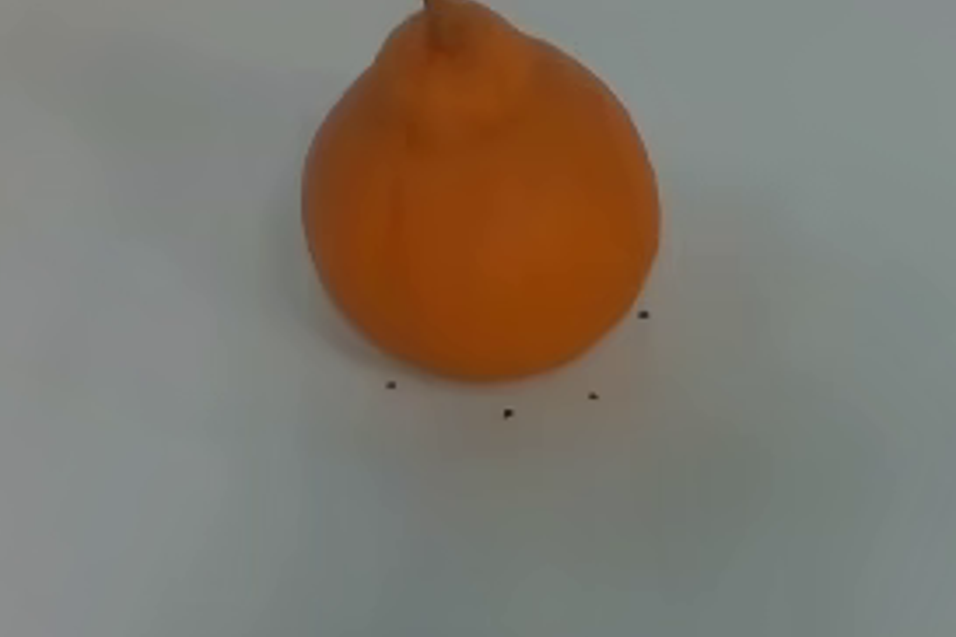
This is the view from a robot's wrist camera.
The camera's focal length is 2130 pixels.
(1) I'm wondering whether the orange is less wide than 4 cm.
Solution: No.
